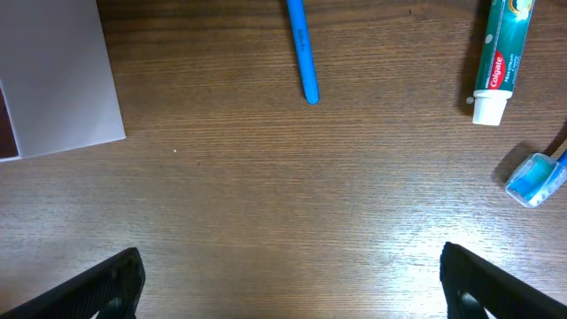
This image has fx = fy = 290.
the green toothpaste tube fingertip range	19.6cm.
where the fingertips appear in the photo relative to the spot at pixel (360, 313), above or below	Above.
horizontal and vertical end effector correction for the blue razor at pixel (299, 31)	Right: 1.2cm, up: 6.9cm.
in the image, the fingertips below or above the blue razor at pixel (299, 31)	Below.
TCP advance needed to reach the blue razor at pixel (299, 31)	15.0cm.
